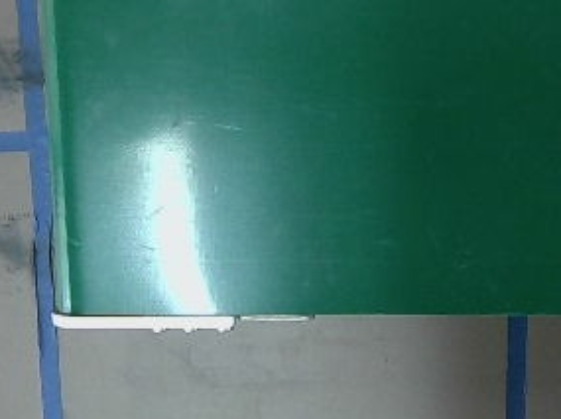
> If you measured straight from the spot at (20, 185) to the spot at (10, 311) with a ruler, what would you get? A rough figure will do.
7 centimetres
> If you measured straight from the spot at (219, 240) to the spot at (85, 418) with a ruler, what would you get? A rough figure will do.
15 centimetres
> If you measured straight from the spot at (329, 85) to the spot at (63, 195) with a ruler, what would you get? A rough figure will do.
12 centimetres
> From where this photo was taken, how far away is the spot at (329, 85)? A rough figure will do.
38 centimetres
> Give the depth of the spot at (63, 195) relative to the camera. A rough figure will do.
40 centimetres
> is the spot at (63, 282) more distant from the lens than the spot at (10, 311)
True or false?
False
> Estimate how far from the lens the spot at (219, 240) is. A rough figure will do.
39 centimetres
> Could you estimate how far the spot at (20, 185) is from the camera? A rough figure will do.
47 centimetres
